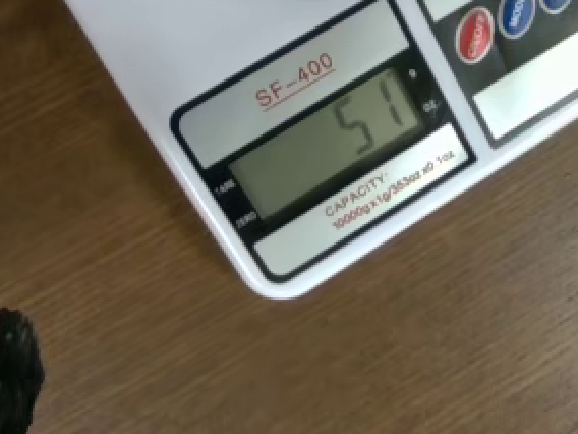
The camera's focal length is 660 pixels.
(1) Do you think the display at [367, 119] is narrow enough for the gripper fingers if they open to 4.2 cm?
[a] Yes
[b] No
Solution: [a] Yes
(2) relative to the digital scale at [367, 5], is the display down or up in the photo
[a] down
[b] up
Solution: [a] down
